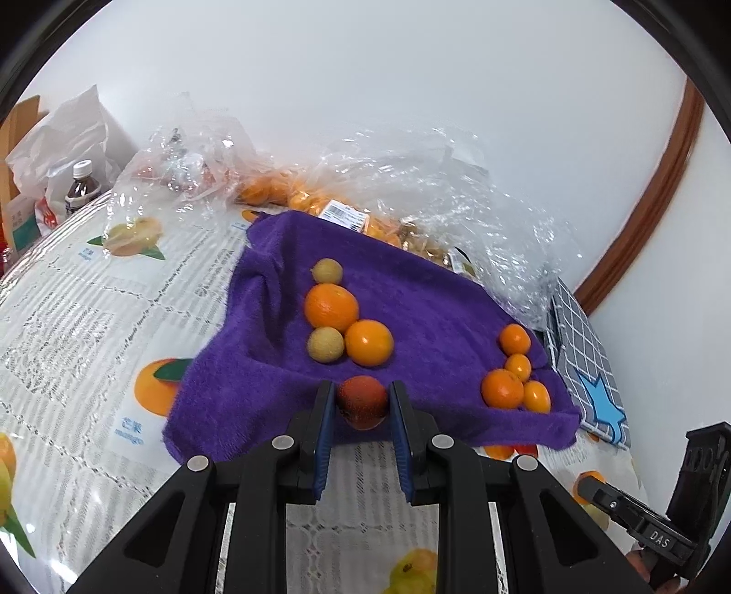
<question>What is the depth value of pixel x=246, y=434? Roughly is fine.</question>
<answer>It's 0.12 m away.</answer>
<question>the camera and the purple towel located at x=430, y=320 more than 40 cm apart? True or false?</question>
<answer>False.</answer>
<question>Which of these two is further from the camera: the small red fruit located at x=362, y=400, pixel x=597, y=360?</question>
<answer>Looks like pixel x=597, y=360.</answer>
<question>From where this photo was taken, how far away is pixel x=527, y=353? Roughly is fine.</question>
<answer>Pixel x=527, y=353 sits about 0.31 m away.</answer>
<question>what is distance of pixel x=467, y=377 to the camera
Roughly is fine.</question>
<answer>Roughly 0.25 m.</answer>
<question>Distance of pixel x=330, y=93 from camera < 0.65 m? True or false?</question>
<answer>True.</answer>
